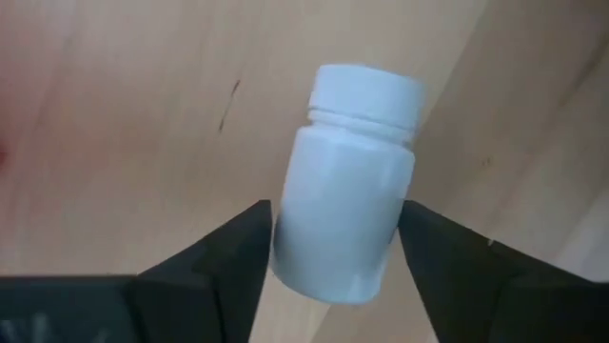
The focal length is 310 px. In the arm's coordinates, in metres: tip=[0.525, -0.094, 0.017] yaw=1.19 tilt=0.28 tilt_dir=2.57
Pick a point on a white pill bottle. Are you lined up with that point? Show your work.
White pill bottle: at (347, 181)
Spot straight below the gripper: (334, 223)
Offset right in the image ≈ 0.000 m
Offset up in the image ≈ 0.017 m
Image right, in the arm's axes = (cos(yaw), sin(yaw)) = (cos(1.19), sin(1.19)) = (0.372, 0.928)
Image up, in the arm's axes = (-sin(yaw), cos(yaw)) = (-0.928, 0.372)
Move = offset right * image right + offset up * image up = 0.000 * (0.372, 0.928) + 0.017 * (-0.928, 0.372) = (-0.016, 0.006) m
Target = tip + move = (0.525, -0.094) + (-0.016, 0.006) = (0.509, -0.088) m
Distance to move = sqrt((-0.016)^2 + 0.006^2) = 0.017 m
Lined up (within 0.02 m)? 0.017 < 0.02, so yes
